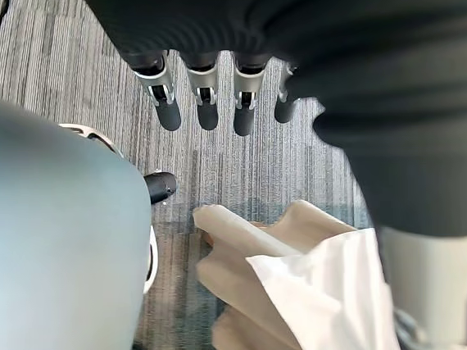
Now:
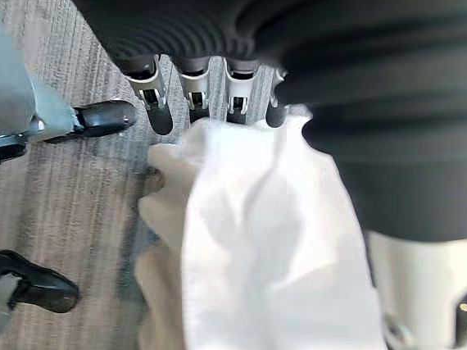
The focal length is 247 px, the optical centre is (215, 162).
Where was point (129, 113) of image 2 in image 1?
[171, 183]
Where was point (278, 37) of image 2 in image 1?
on the gripper
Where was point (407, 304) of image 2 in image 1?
on the gripper
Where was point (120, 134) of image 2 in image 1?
[164, 201]
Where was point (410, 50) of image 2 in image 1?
on the gripper
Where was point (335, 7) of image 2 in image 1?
on the gripper
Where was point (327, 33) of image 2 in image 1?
on the gripper
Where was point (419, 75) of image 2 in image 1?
on the gripper
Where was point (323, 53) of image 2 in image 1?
on the gripper
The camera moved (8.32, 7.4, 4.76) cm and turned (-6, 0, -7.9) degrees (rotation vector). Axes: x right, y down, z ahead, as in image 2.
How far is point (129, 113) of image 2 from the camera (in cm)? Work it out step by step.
Match in image 1: (171, 183)
Lens distortion: small
Without the rotation = (171, 183) rotated by (6, 0, 7.9) degrees = (170, 151)
Parallax in x = 170 − 129 = 41 px
Pixels from centre = 170 − 215 = -45 px
Depth = (focal length × move right − pixels from centre × move ahead) ÷ parallax = (247 × 8.32 − (-45) × 4.76) ÷ 41 = (2055.04 − (-214.2)) ÷ 41 = 2269.24 ÷ 41 = 55.3 cm
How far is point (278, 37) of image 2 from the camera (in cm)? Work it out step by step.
Match in image 1: it moves with the camera, so can't triangulate
Estimated depth ≈ 6.0 cm
